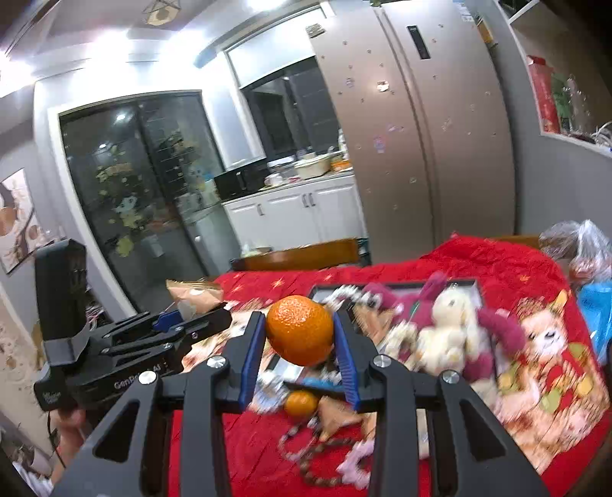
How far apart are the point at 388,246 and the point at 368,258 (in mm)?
281

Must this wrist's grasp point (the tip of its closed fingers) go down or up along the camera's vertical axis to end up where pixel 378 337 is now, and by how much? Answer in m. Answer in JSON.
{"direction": "down", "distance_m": 0.066}

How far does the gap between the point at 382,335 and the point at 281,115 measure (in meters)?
2.255

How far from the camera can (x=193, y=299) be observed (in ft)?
0.603

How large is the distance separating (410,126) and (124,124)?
6.645 ft

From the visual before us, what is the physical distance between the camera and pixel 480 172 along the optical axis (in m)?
0.849

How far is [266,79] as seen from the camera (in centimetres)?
176.1

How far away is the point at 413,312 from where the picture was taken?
286 millimetres

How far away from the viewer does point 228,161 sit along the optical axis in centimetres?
230.7

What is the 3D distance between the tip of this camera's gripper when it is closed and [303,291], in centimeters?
40.3

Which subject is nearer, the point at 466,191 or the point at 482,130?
the point at 482,130

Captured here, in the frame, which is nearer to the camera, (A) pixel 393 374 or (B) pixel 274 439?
(A) pixel 393 374

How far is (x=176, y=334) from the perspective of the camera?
5.47 inches

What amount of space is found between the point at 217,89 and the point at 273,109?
0.691 m

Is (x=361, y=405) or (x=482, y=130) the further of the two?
(x=482, y=130)

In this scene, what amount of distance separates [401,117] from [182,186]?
5.977ft

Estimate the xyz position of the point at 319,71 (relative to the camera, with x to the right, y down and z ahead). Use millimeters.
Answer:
(169, -1607, 1580)

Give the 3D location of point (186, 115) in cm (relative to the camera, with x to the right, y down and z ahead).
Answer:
(-113.8, -140.6, 184.4)

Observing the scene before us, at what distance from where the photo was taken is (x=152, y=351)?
0.377 feet

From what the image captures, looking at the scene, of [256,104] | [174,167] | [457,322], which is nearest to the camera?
[457,322]

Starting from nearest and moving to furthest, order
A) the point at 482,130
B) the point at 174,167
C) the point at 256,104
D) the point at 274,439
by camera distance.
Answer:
the point at 274,439, the point at 482,130, the point at 174,167, the point at 256,104

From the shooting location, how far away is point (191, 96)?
1.839 metres

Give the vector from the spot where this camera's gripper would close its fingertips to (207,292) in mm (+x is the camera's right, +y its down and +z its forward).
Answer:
(-79, -6, 57)

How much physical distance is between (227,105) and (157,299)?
1976 mm

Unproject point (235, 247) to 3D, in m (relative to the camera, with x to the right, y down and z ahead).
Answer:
(-0.695, -0.083, 2.492)

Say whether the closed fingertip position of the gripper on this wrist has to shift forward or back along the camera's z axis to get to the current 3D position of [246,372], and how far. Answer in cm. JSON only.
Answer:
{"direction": "back", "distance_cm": 5.7}

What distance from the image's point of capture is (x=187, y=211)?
1.937 metres
